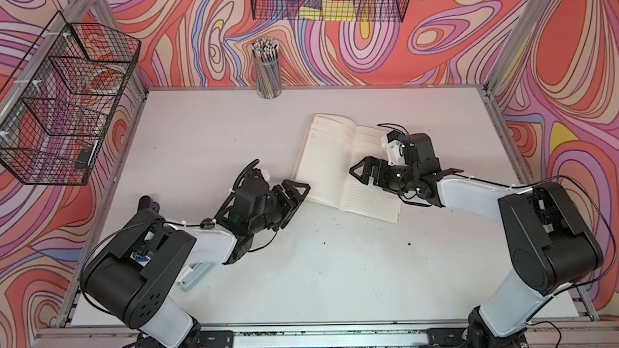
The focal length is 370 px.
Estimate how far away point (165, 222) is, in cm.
52.6
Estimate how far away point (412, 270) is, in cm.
86.8
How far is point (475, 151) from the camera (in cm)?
107.2
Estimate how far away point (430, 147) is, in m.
0.766
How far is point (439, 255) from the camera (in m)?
0.879
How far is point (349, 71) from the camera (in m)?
1.222
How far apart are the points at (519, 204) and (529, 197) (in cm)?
4.8
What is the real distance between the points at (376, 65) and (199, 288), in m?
0.830
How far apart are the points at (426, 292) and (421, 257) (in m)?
0.078
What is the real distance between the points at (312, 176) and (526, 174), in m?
0.645
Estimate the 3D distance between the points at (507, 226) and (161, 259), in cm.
47.1
